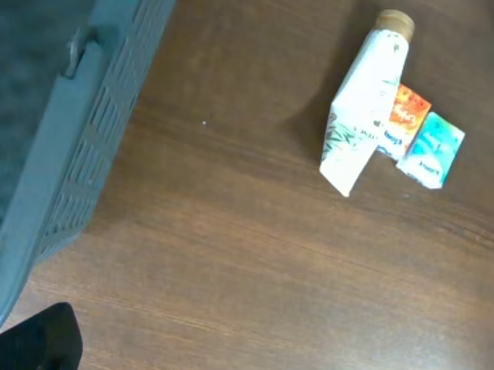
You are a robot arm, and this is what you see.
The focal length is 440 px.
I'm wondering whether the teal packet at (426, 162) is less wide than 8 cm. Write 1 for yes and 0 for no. 1
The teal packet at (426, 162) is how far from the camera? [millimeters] Approximately 488 mm.
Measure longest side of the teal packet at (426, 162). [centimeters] About 7.6 cm.
